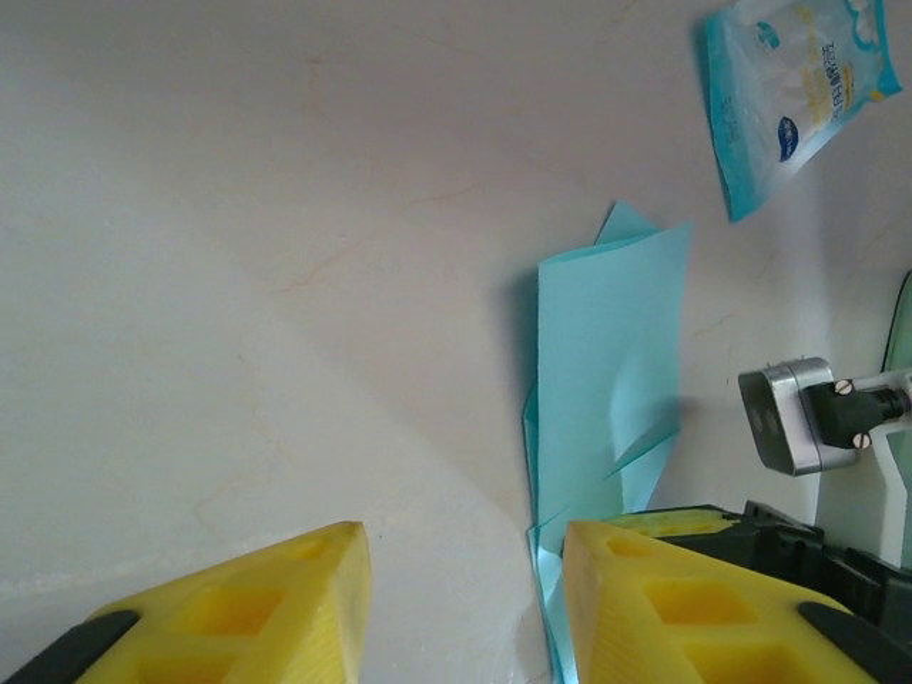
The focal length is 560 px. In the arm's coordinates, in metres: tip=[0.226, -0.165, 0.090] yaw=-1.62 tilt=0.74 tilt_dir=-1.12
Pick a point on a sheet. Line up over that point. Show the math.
Sheet: pixel (613, 371)
Where the gripper would land: (290, 445)
Error right in the picture: about 0.138 m
Error up in the picture: about 0.006 m
Picture right, in the arm's axes = (cos(yaw), sin(yaw)) = (cos(-1.62), sin(-1.62)) = (-0.049, -0.999)
Picture up, in the arm's axes = (-sin(yaw), cos(yaw)) = (0.999, -0.049)
Move = error right * picture right + error up * picture up = 0.138 * (-0.049, -0.999) + 0.006 * (0.999, -0.049) = (-0.001, -0.138) m
Goal = tip + move = (0.226, -0.165) + (-0.001, -0.138) = (0.225, -0.303) m
Distance to move = sqrt((-0.001)^2 + (-0.138)^2) = 0.138 m
Already lined up (within 0.02 m)? 0.138 >= 0.02, so no
